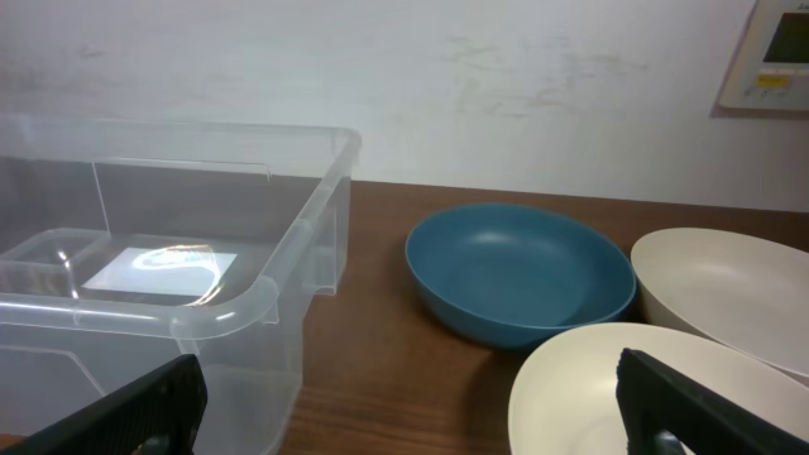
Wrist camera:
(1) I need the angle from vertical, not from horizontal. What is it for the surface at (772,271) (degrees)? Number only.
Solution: 36
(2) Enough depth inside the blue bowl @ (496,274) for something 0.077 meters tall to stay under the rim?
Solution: no
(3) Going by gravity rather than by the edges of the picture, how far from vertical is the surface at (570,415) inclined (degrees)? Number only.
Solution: 45
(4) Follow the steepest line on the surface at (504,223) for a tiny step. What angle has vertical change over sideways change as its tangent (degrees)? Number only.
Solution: 60
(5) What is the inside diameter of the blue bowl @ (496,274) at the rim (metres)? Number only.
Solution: 0.190
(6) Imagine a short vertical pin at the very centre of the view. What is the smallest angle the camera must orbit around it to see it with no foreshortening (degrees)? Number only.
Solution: 30
